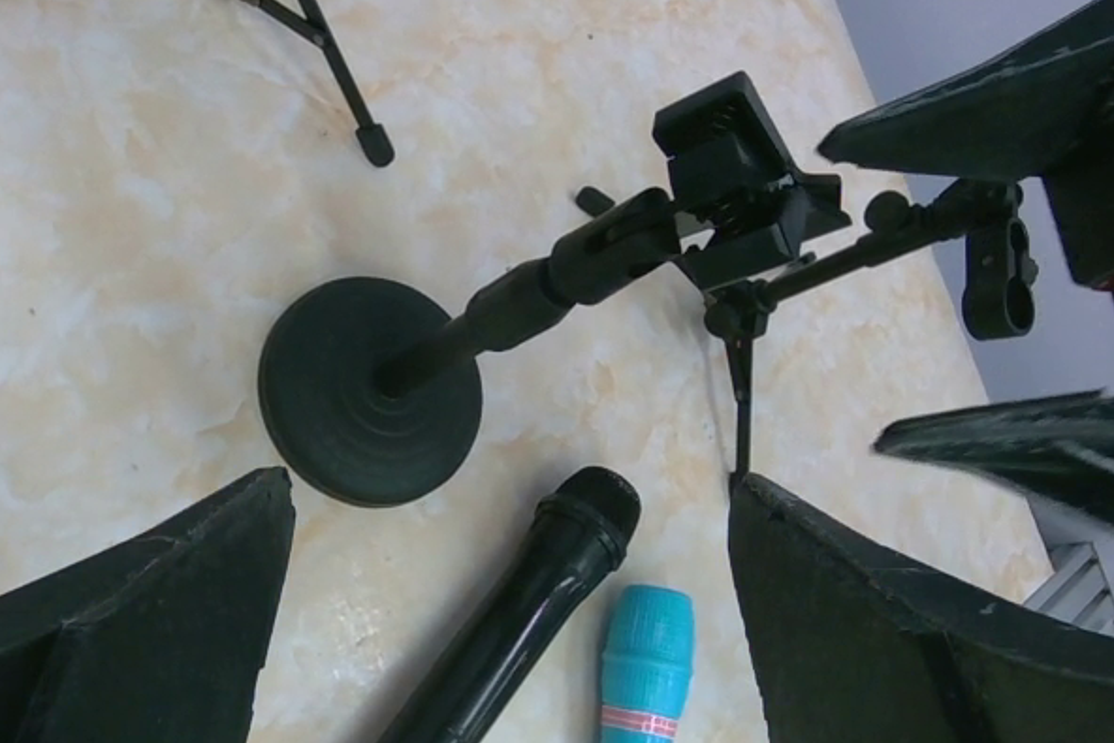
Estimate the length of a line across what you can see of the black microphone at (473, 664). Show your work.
Actual size ≈ 3.5 cm
Edges: (448, 647), (515, 693)
Size in pixels = sqrt((515 - 448)^2 + (693 - 647)^2) = 81 px
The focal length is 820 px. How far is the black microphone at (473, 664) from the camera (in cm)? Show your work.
Distance = focal length * actual size / size in pixels = 820 * 3.5 / 81 = 35.4 cm
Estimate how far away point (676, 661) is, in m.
0.395
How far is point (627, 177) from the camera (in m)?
0.527
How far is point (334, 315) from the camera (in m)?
0.372
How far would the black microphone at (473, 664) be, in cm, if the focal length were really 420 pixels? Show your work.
Distance = focal length * actual size / size in pixels = 420 * 3.5 / 81 = 18.1 cm
